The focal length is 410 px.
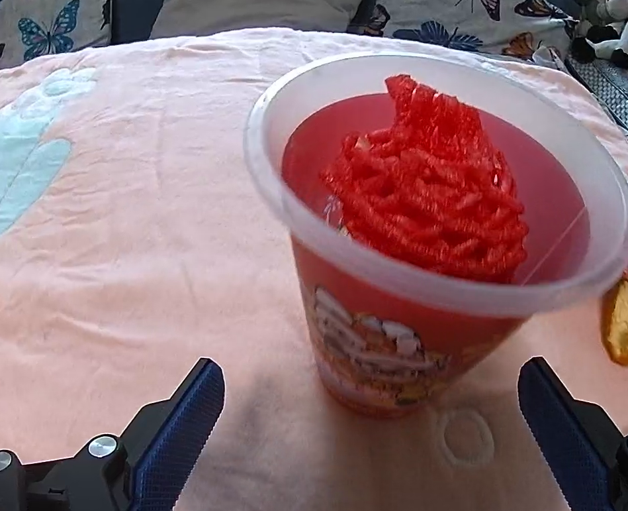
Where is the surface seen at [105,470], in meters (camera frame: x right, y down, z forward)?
(-0.044, 0.043, 0.066)

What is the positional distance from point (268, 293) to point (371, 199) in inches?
4.12

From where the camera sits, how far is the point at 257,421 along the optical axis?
14.9 cm

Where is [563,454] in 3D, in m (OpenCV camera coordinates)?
(0.056, 0.047, 0.073)

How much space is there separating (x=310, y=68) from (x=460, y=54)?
376mm

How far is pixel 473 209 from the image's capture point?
0.087m

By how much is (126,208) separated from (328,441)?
167 mm

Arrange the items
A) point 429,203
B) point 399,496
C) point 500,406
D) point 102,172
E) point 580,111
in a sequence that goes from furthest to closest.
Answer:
point 580,111 > point 102,172 > point 500,406 > point 399,496 > point 429,203

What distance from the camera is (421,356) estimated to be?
0.089m

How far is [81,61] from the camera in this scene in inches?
13.93

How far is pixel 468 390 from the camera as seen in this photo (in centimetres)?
15.9

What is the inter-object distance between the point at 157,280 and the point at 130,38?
1066mm

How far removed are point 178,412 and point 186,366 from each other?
77 millimetres

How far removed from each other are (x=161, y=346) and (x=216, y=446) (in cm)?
5.1

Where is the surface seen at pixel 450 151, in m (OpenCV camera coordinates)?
(0.031, -0.024, 0.088)

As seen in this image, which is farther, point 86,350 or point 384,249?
point 86,350

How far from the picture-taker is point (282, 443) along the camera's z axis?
0.472 feet

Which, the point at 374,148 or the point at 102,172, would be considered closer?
the point at 374,148

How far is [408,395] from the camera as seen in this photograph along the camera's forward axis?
11.8cm

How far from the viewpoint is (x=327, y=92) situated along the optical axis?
0.335ft

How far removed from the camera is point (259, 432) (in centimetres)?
14.6

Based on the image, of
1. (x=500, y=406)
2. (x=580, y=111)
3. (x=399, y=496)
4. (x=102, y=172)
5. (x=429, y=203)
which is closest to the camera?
(x=429, y=203)

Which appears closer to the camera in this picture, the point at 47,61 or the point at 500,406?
the point at 500,406
